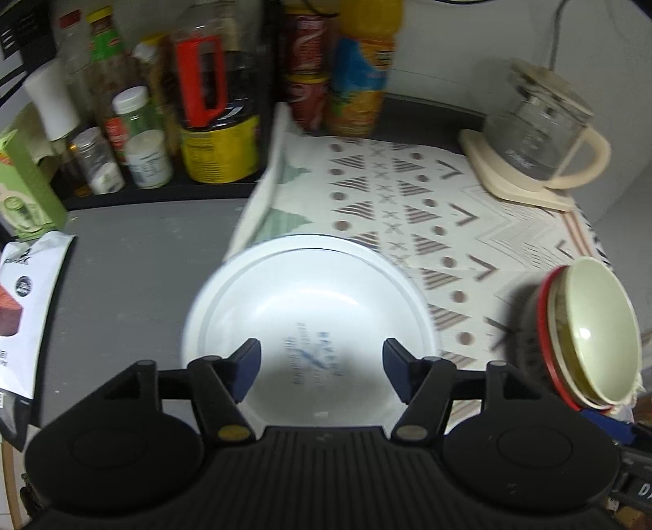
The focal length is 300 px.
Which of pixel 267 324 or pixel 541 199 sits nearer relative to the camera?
pixel 267 324

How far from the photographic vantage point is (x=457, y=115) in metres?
0.460

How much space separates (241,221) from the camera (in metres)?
0.306

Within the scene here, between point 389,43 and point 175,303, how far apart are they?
39.9 centimetres

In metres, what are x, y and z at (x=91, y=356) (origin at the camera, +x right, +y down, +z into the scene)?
(-0.243, 0.088, 0.239)

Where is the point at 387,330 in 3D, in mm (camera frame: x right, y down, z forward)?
(57, 51, 263)

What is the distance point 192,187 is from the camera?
1.089 ft

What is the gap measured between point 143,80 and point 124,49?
0.181ft

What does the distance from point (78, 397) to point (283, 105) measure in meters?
0.421

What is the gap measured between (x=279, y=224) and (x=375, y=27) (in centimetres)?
27.4

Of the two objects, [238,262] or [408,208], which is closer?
[238,262]

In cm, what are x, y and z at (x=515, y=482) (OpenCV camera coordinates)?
(3.7, 4.0, 3.9)

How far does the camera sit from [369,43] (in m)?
0.292

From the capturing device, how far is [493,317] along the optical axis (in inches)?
11.84

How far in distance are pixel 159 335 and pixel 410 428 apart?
271mm

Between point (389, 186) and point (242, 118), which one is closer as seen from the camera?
point (242, 118)

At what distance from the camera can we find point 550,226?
393mm

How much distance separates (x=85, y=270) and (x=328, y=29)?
0.434 metres

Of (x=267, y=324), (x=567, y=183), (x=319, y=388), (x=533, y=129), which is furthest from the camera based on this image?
(x=567, y=183)

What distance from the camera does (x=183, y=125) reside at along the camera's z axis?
267 millimetres

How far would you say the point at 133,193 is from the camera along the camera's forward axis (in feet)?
1.071

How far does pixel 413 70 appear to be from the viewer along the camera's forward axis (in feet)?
1.336

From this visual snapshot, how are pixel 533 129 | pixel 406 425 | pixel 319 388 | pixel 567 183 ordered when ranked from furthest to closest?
pixel 567 183 > pixel 533 129 > pixel 319 388 > pixel 406 425
